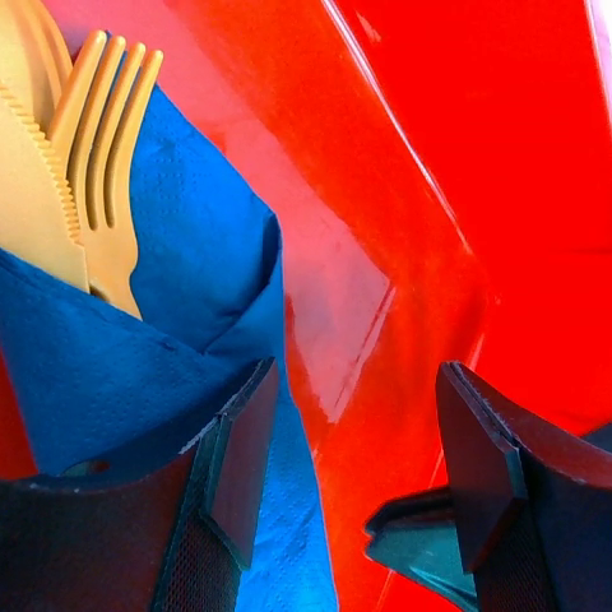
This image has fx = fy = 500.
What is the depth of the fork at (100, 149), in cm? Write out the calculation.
Physical size ≈ 4.8 cm
Edge pixels: (89, 281), (110, 40)
Size in pixels = √((110 - 89)² + (281 - 40)²) = 242 px
Distance = focal length × physical size / size in pixels = 500 × 4.8 / 242 = 9.9 cm
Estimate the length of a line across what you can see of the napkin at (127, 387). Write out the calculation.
Physical size ≈ 7.0 cm
Edge pixels: (25, 420), (283, 337)
Size in pixels = √((283 - 25)² + (420 - 337)²) = 271 px
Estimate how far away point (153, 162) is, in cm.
11.4
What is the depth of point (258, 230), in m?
0.140
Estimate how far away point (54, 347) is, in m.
0.095
